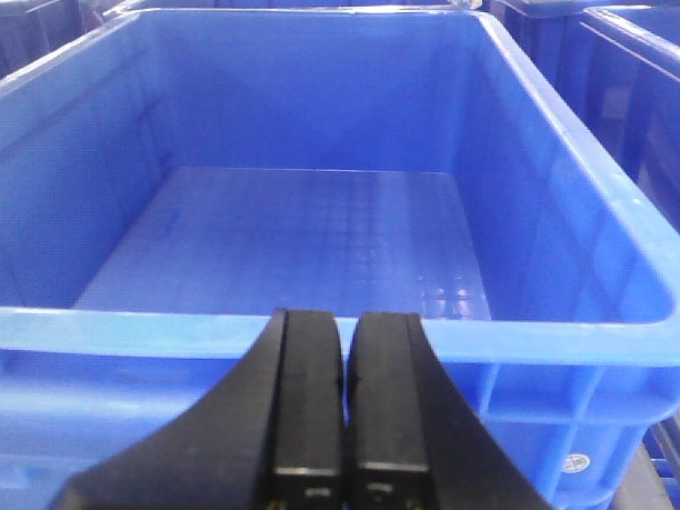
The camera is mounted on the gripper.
Point (515, 347) appears at a camera distance of 16 centimetres.
Point (405, 310) sits 39 centimetres from the camera.
Along the camera's viewing axis, point (623, 263) is 20 centimetres out.
Between point (405, 310) and point (515, 347), the distance is 24 centimetres.
Straight-line distance, point (623, 263) to point (478, 189): 25 centimetres.
